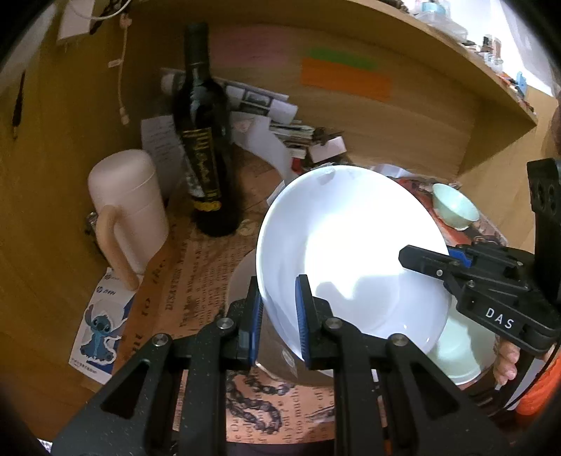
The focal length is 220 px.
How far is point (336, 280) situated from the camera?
6.11 inches

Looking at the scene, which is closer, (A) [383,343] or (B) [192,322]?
(A) [383,343]

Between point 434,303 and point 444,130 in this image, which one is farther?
point 444,130

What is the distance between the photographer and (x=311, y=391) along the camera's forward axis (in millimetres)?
153

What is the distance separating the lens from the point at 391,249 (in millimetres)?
162

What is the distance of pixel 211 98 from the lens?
0.20 m

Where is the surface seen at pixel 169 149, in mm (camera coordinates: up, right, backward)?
(116, -167, -280)

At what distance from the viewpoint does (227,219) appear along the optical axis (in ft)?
0.99

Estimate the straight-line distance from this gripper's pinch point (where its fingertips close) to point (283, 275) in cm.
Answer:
0.9

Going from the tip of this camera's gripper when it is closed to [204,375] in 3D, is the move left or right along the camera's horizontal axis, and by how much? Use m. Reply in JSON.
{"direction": "left", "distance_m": 0.023}

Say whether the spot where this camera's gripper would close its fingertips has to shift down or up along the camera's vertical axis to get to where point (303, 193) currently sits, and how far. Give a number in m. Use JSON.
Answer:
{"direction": "up", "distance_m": 0.057}

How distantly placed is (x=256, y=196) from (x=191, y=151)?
0.422 feet

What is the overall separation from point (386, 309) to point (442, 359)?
133mm

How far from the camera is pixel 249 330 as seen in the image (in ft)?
0.25

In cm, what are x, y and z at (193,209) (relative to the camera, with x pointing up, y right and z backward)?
(2.6, -13.7, -32.0)

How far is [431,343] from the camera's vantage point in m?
0.10

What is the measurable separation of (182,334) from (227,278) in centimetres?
8.7

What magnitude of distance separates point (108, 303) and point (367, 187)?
287mm

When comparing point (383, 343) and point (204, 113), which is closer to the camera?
point (383, 343)

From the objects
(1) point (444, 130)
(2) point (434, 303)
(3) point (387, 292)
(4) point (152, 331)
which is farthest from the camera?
(1) point (444, 130)

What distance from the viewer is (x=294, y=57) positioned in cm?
33.2

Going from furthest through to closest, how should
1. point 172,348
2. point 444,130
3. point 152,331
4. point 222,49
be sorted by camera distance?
point 444,130 → point 222,49 → point 152,331 → point 172,348

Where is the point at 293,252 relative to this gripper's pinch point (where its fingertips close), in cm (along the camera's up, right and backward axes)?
(1.7, 1.0, -2.0)

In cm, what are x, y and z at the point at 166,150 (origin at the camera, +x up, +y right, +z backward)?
(11.3, -17.0, -27.7)

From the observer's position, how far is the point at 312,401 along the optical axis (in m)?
0.14

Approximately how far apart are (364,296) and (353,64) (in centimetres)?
44.2

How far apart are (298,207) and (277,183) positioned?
0.633 feet
